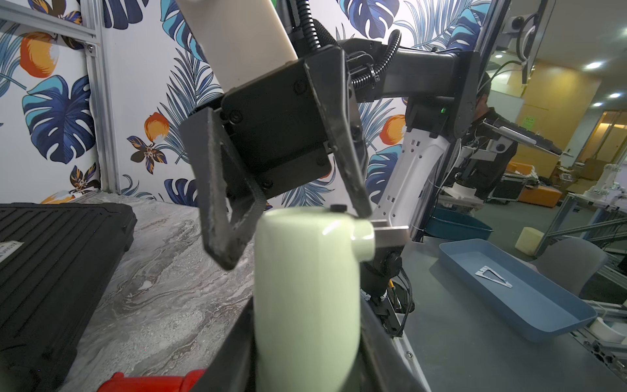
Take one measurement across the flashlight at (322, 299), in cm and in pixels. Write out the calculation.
True size ~ 3.4 cm
Opposite edges: (253, 298), (360, 301)
Size in the image = sqrt((360 - 253)**2 + (301 - 298)**2) = 107 px
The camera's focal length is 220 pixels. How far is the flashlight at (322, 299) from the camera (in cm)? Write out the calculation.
Distance = focal length * true size / size in the image = 220 * 3.4 / 107 = 7.0 cm
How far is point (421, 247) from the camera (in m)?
0.728
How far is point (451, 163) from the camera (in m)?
0.648
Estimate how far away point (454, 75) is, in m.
0.333
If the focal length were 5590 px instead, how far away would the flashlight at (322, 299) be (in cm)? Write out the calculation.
Distance = focal length * true size / size in the image = 5590 * 3.4 / 107 = 177.6 cm
